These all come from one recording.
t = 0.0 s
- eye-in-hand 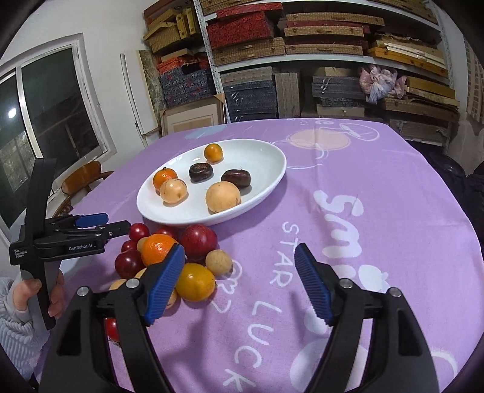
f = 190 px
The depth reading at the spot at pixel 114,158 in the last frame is 123.0 centimetres.
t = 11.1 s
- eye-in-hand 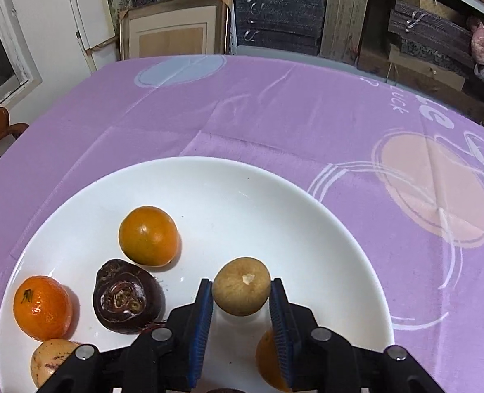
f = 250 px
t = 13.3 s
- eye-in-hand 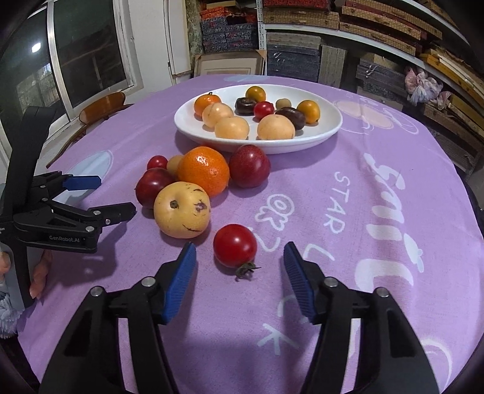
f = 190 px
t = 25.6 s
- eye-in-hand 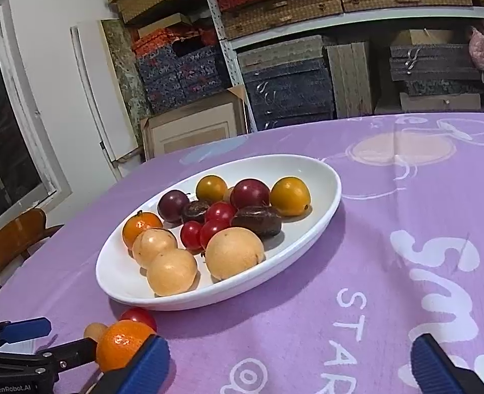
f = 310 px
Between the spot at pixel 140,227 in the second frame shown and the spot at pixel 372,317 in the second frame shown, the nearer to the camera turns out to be the spot at pixel 372,317 in the second frame shown.
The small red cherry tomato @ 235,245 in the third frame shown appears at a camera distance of 11.5 centimetres.
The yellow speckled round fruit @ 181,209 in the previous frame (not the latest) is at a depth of 12.6 centimetres.
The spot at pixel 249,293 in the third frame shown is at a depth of 11.9 centimetres.
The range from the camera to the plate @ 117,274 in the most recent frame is 29.1 centimetres.
